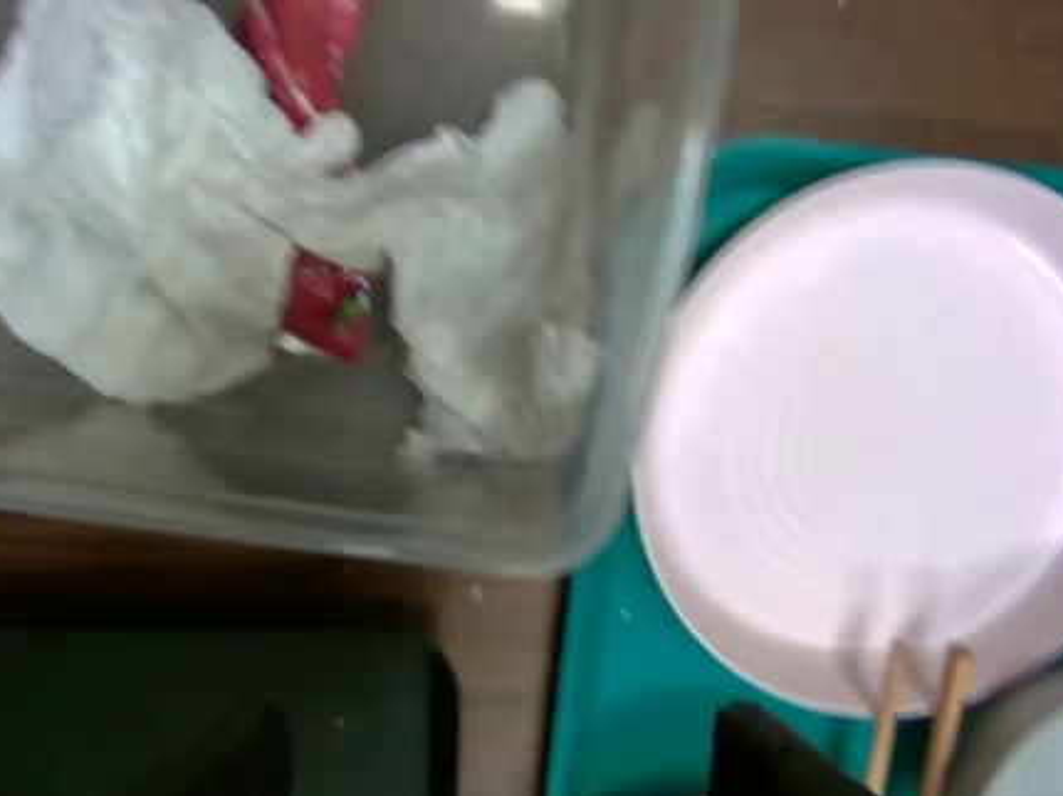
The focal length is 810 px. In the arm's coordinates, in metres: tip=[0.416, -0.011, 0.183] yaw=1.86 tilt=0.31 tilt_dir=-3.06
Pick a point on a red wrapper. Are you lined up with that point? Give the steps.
Red wrapper: at (330, 295)
Spot straight below the gripper: (473, 536)
Error right in the picture ≈ -0.041 m
Error up in the picture ≈ 0.055 m
Picture right, in the arm's axes = (cos(yaw), sin(yaw)) = (cos(1.86), sin(1.86)) = (-0.285, 0.958)
Picture up, in the arm's axes = (-sin(yaw), cos(yaw)) = (-0.958, -0.285)
Move = error right × picture right + error up × picture up = -0.041 × (-0.285, 0.958) + 0.055 × (-0.958, -0.285) = (-0.041, -0.055) m
Target = tip + move = (0.416, -0.011) + (-0.041, -0.055) = (0.375, -0.066) m
Length of the move = √((-0.041)² + (-0.055)²) = 0.069 m
Lined up (within 0.02 m)? 0.069 ≥ 0.02, so no
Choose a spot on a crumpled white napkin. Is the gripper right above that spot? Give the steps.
Crumpled white napkin: at (117, 211)
Spot straight below the gripper: (473, 536)
Error right in the picture ≈ -0.095 m
Error up in the picture ≈ 0.076 m
Picture right, in the arm's axes = (cos(yaw), sin(yaw)) = (cos(1.86), sin(1.86)) = (-0.285, 0.958)
Picture up, in the arm's axes = (-sin(yaw), cos(yaw)) = (-0.958, -0.285)
Move = error right × picture right + error up × picture up = -0.095 × (-0.285, 0.958) + 0.076 × (-0.958, -0.285) = (-0.046, -0.113) m
Target = tip + move = (0.416, -0.011) + (-0.046, -0.113) = (0.370, -0.124) m
Length of the move = √((-0.046)² + (-0.113)²) = 0.122 m
Lined up (within 0.02 m)? 0.122 ≥ 0.02, so no
